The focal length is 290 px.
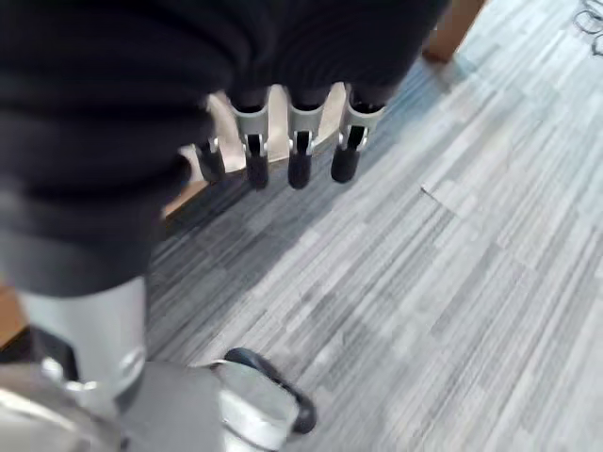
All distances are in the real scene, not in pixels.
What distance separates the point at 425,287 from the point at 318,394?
31.2cm

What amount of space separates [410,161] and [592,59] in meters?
0.885

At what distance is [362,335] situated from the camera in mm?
589

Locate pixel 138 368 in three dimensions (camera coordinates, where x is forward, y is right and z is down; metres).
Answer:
(0.102, -0.054, 0.044)

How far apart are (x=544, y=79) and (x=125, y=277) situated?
1.310 m

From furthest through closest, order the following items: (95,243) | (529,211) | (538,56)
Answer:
(538,56)
(529,211)
(95,243)

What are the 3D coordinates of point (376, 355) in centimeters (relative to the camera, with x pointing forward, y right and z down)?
(57.7, 15.9, 22.0)

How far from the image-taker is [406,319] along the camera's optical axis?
0.606 metres

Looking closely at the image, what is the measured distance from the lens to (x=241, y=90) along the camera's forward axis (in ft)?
0.437

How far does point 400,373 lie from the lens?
0.567m

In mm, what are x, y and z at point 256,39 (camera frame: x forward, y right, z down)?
(64, -8, -44)

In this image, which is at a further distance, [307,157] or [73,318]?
[307,157]

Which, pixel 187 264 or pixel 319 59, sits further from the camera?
pixel 187 264

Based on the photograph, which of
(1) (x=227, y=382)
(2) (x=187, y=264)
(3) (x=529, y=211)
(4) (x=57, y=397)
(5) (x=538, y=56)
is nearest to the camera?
(4) (x=57, y=397)

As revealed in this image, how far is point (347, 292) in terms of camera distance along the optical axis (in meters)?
0.619

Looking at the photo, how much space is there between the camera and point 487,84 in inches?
35.48

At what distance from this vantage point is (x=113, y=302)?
75mm

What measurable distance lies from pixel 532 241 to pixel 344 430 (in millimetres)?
611

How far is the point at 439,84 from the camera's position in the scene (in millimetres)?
884

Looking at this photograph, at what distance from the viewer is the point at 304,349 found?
0.570 m

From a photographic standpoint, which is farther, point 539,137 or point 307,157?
point 539,137

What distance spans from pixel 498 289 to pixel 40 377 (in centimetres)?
76.1

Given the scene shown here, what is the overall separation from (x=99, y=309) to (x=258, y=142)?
0.424 ft
